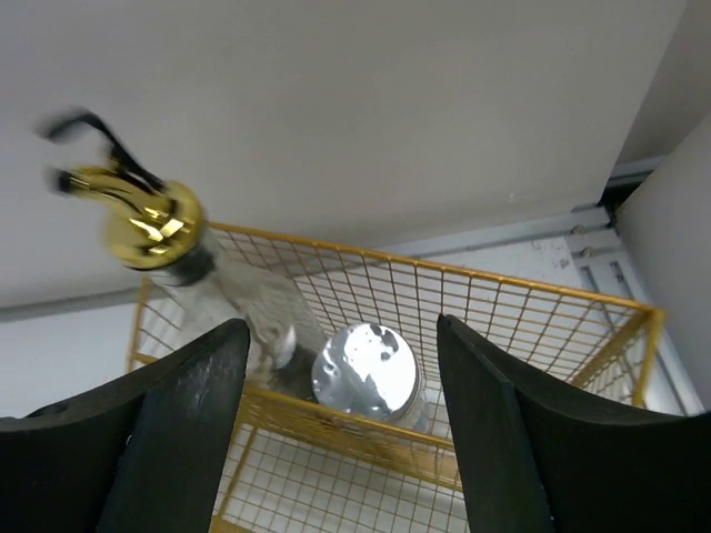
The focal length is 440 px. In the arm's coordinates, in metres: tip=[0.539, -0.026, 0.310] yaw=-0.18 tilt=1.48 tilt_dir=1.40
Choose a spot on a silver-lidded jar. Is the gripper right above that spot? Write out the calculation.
Silver-lidded jar: pixel (367, 374)
Going straight down, the gripper lands at: (379, 410)
Offset right in the picture ≈ -0.006 m
Offset up in the picture ≈ 0.019 m
Picture right, in the arm's axes = (cos(yaw), sin(yaw)) = (cos(-0.18), sin(-0.18)) = (0.984, -0.179)
Picture up, in the arm's axes = (-sin(yaw), cos(yaw)) = (0.179, 0.984)
Move = offset right × picture right + offset up × picture up = -0.006 × (0.984, -0.179) + 0.019 × (0.179, 0.984) = (-0.003, 0.020) m
Target = tip + move = (0.539, -0.026) + (-0.003, 0.020) = (0.536, -0.006) m
Distance to move = √((-0.003)² + 0.020²) = 0.02022 m
Lined up (within 0.02 m)? 0.02022 ≥ 0.02, so no
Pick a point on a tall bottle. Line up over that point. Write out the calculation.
Tall bottle: pixel (159, 235)
Going straight down, the gripper lands at: (379, 410)
Offset right in the picture ≈ -0.059 m
Offset up in the picture ≈ 0.027 m
Picture right, in the arm's axes = (cos(yaw), sin(yaw)) = (cos(-0.18), sin(-0.18)) = (0.984, -0.179)
Picture up, in the arm's axes = (-sin(yaw), cos(yaw)) = (0.179, 0.984)
Move = offset right × picture right + offset up × picture up = -0.059 × (0.984, -0.179) + 0.027 × (0.179, 0.984) = (-0.053, 0.037) m
Target = tip + move = (0.539, -0.026) + (-0.053, 0.037) = (0.486, 0.011) m
Distance to move = √((-0.053)² + 0.037²) = 0.065 m
Lined up before moving (within 0.02 m)? 0.065 ≥ 0.02, so no
